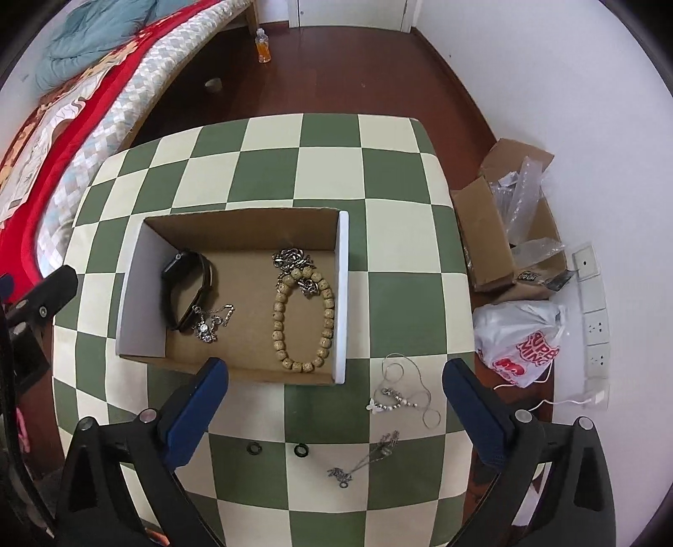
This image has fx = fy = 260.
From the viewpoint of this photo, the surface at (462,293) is 24.3 centimeters away.
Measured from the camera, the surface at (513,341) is 52.5 centimeters away.
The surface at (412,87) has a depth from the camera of 98.4 centimeters.
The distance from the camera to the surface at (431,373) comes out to 22.2 centimeters.
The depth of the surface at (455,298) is 24.2 centimeters.
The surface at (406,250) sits 25.2 centimeters from the camera.
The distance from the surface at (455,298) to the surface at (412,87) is 128.5 centimeters.
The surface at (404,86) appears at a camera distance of 98.4 centimeters.
